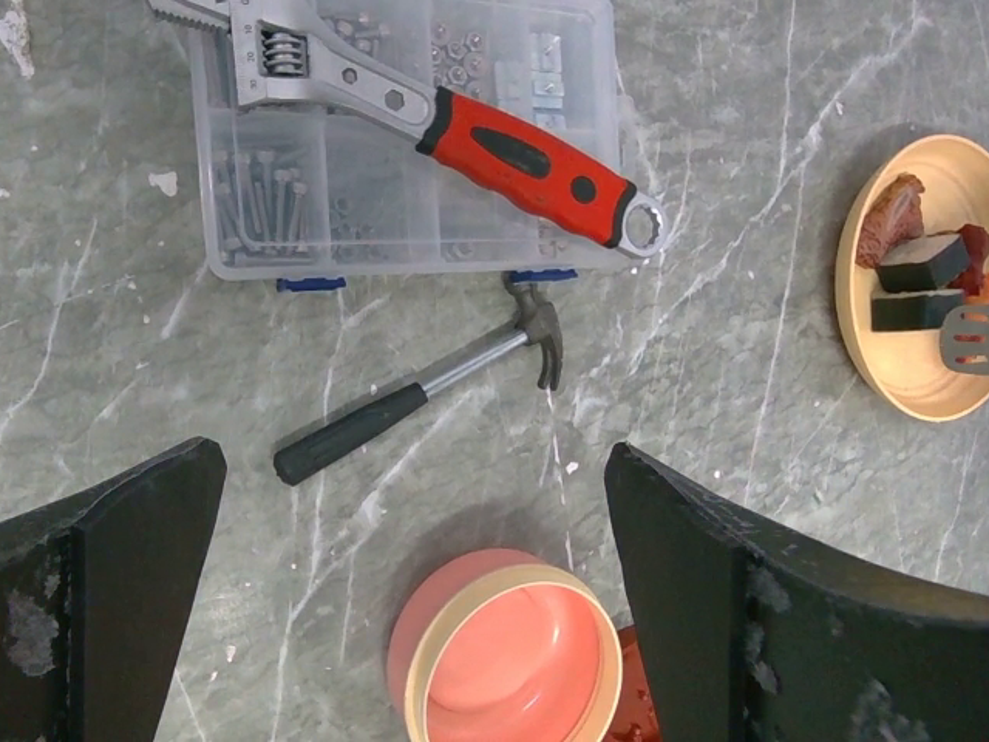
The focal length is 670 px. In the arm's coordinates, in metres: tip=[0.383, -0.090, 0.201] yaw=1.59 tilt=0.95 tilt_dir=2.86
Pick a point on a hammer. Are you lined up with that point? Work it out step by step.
Hammer: pixel (323, 447)
Where the gripper would land if lowered vertically: (277, 410)
Gap right in the image ~ 0.021 m
Gap up in the image ~ -0.017 m
Image right, in the arm's axes = (cos(yaw), sin(yaw)) = (cos(1.59), sin(1.59)) = (-0.019, 1.000)
Image up, in the arm's axes = (-sin(yaw), cos(yaw)) = (-1.000, -0.019)
Move = gap right * image right + gap up * image up = 0.021 * (-0.019, 1.000) + (-0.017) * (-1.000, -0.019) = (0.017, 0.021) m
New position = tip + move = (0.383, -0.090) + (0.017, 0.021) = (0.400, -0.069) m
Distance to move = sqrt(0.017**2 + 0.021**2) = 0.027 m
Lined up (within 0.02 m)? 0.027 >= 0.02, so no
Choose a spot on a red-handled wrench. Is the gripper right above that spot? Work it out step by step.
Red-handled wrench: pixel (297, 65)
Where the gripper would land if lowered vertically: (277, 410)
Gap right in the image ~ -0.004 m
Gap up in the image ~ 0.140 m
Image right, in the arm's axes = (cos(yaw), sin(yaw)) = (cos(1.59), sin(1.59)) = (-0.019, 1.000)
Image up, in the arm's axes = (-sin(yaw), cos(yaw)) = (-1.000, -0.019)
Move = gap right * image right + gap up * image up = -0.004 * (-0.019, 1.000) + 0.140 * (-1.000, -0.019) = (-0.140, -0.007) m
New position = tip + move = (0.383, -0.090) + (-0.140, -0.007) = (0.243, -0.097) m
Distance to move = sqrt((-0.140)**2 + (-0.007)**2) = 0.140 m
Lined up (within 0.02 m)? 0.140 >= 0.02, so no
